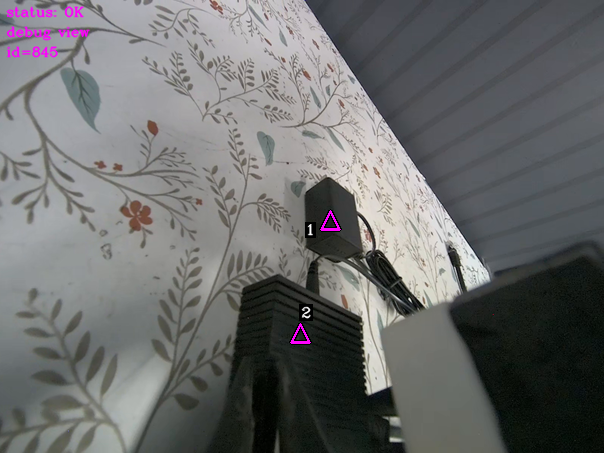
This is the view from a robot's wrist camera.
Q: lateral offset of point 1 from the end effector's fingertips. 1.8 inches to the right
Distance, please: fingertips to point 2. Roughly 1.0 inches
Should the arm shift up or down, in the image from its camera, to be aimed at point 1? Up
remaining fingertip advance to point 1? Roughly 3.7 inches
